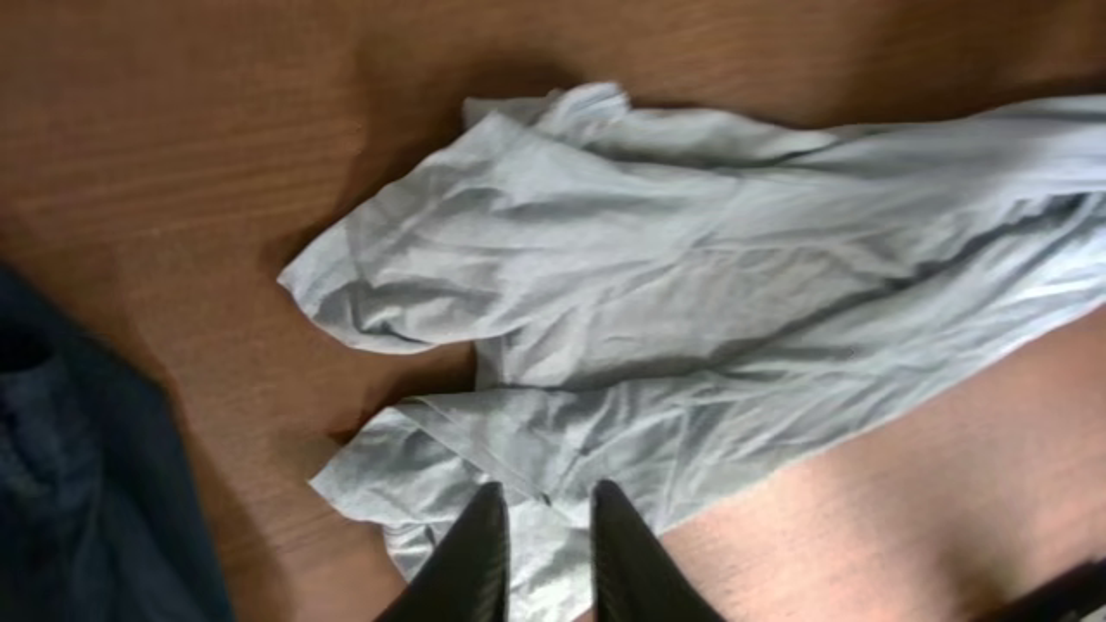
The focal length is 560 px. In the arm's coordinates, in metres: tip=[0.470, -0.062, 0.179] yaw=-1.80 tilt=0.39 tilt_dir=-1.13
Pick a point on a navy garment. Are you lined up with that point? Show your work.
Navy garment: pixel (109, 560)
Spot straight below the gripper: (439, 308)
Offset right in the picture ≈ -0.134 m
Offset up in the picture ≈ -0.093 m
Picture right, in the arm's axes = (cos(yaw), sin(yaw)) = (cos(-1.80), sin(-1.80)) = (-0.227, -0.974)
Picture up, in the arm's axes = (-sin(yaw), cos(yaw)) = (0.974, -0.227)
Move = offset right · picture right + offset up · picture up = -0.134 · (-0.227, -0.974) + (-0.093) · (0.974, -0.227) = (-0.060, 0.152) m
Goal = tip + move = (0.470, -0.062) + (-0.060, 0.152) = (0.410, 0.090) m
Length of the move = √((-0.060)² + 0.152²) = 0.163 m
Lined up (within 0.02 m)? 0.163 ≥ 0.02, so no
